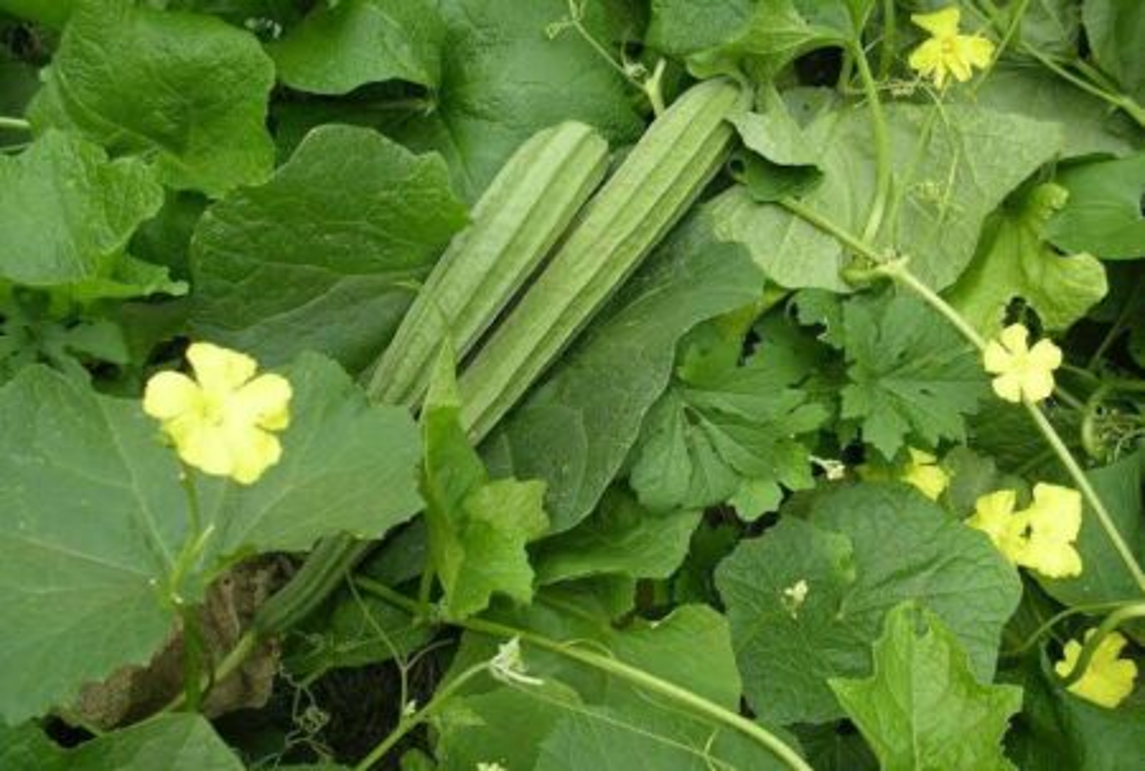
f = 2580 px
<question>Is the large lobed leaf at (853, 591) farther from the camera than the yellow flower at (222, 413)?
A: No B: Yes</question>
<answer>B</answer>
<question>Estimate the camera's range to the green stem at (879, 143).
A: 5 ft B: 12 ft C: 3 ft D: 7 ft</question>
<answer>A</answer>
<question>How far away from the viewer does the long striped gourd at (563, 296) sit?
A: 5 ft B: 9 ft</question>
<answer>A</answer>
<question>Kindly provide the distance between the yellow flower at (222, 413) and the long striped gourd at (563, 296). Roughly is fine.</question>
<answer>1 ft</answer>
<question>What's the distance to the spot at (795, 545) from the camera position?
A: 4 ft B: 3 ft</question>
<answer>A</answer>
